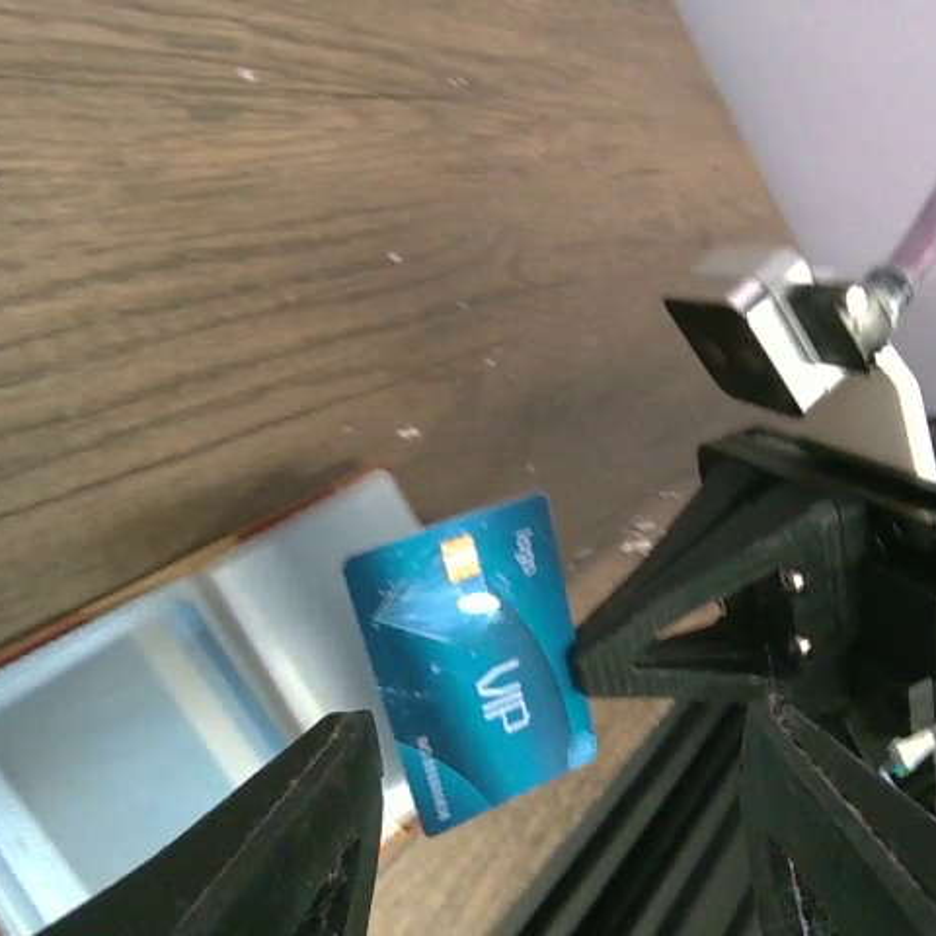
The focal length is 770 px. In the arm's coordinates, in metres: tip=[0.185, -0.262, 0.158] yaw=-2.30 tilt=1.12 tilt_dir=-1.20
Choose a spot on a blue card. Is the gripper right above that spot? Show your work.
Blue card: at (476, 660)
Spot straight below the gripper: (174, 816)
Gap right in the picture ≈ 0.043 m
Gap up in the picture ≈ 0.034 m
Picture right, in the arm's axes = (cos(yaw), sin(yaw)) = (cos(-2.30), sin(-2.30)) = (-0.666, -0.746)
Picture up, in the arm's axes = (-sin(yaw), cos(yaw)) = (0.746, -0.666)
Move = gap right × picture right + gap up × picture up = 0.043 × (-0.666, -0.746) + 0.034 × (0.746, -0.666) = (-0.003, -0.055) m
Goal = tip + move = (0.185, -0.262) + (-0.003, -0.055) = (0.182, -0.317) m
Distance to move = √((-0.003)² + (-0.055)²) = 0.055 m
Lined up (within 0.02 m)? 0.055 ≥ 0.02, so no
